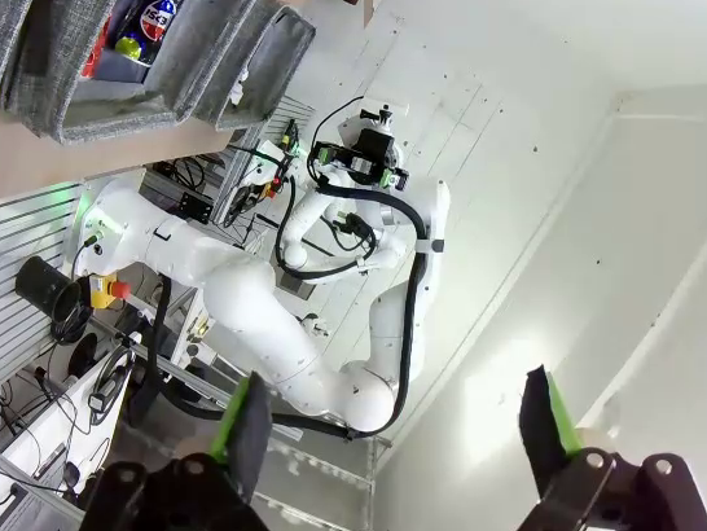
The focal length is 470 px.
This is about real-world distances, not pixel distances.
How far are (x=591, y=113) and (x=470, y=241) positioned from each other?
1444 millimetres

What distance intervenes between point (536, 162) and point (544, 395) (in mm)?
3692

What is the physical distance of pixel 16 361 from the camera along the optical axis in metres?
0.774

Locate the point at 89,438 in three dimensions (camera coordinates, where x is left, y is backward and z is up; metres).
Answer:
(0.725, -1.087, -0.473)

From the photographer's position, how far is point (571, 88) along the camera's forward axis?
10.543 feet

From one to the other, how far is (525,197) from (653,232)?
1397 mm

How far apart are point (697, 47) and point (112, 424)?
3.060 metres

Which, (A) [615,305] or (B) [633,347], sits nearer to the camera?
(B) [633,347]

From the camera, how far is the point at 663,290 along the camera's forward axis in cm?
193.6

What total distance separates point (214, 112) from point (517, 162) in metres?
3.235

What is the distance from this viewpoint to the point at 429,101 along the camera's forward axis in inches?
133.90

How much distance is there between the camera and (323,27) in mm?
3285

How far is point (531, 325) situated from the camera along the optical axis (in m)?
3.096

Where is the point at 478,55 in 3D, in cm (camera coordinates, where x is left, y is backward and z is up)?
(-93.9, -323.4, 159.8)

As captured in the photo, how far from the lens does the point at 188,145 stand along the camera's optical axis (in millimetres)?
810

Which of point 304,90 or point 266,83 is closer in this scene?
point 266,83

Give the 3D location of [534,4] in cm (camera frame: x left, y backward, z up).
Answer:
(-121.9, -269.3, 178.1)

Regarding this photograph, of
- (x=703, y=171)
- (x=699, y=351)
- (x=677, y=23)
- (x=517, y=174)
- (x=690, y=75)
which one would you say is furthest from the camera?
(x=517, y=174)

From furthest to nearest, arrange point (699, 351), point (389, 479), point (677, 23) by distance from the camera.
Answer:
point (389, 479)
point (677, 23)
point (699, 351)

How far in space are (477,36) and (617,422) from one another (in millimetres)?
2819

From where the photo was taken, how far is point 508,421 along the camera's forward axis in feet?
9.004

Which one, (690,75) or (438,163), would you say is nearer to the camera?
(690,75)

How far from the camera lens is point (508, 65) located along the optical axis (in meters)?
3.230
